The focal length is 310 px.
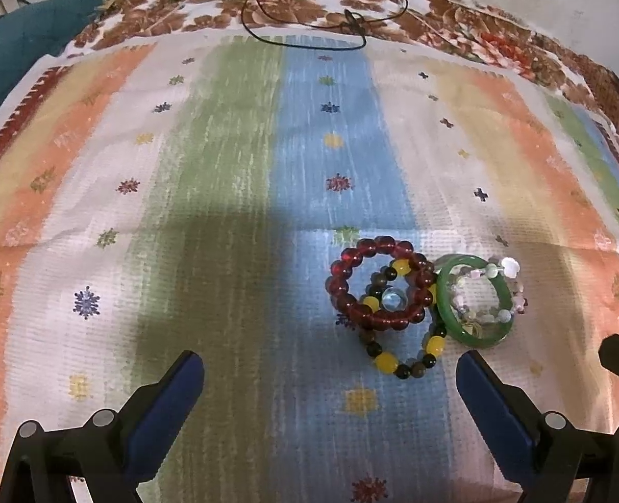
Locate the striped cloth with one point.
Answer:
(222, 237)

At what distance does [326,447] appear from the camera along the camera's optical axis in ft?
0.515

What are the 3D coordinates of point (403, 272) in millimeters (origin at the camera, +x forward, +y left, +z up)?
(221, -69, -15)

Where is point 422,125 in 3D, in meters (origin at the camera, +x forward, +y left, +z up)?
(0.323, -0.128, 0.147)

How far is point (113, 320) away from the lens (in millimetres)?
181

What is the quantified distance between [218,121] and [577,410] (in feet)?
1.413

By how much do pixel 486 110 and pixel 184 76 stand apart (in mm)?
418

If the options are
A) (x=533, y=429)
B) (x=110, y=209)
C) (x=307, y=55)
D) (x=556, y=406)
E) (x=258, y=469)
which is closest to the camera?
(x=533, y=429)

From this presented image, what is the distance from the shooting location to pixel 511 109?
1.293 ft

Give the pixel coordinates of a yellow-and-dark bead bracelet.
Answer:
(401, 357)

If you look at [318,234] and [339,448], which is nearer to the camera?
[339,448]

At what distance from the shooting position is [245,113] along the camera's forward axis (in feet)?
0.999

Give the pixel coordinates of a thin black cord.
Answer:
[304, 28]

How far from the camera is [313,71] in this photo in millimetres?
363

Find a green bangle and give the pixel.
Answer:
(475,309)

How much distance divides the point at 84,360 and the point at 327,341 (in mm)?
168

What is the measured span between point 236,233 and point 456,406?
19.8cm

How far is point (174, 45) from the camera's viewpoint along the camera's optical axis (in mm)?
398

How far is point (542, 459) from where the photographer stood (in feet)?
0.151

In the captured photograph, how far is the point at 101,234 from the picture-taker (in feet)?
0.708

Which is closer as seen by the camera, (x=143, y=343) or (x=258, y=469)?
(x=258, y=469)

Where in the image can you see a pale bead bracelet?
(503, 288)

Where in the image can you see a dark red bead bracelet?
(383, 288)
